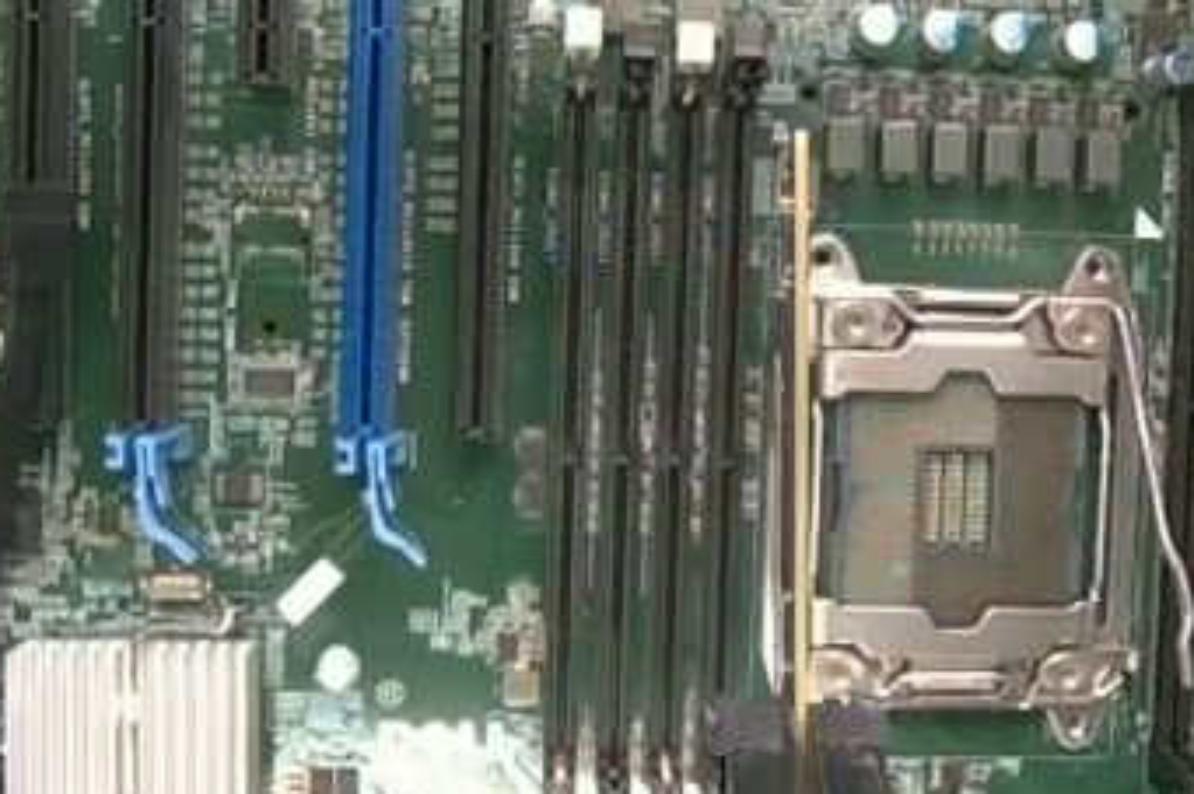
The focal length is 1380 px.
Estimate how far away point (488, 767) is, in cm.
27.0
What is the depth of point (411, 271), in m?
0.265
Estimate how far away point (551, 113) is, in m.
0.267
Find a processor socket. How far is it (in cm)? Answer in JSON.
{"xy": [971, 463], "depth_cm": 27.6}
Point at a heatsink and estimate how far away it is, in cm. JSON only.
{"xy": [131, 736], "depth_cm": 25.7}
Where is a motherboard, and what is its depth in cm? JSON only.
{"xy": [677, 253], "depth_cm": 26.9}
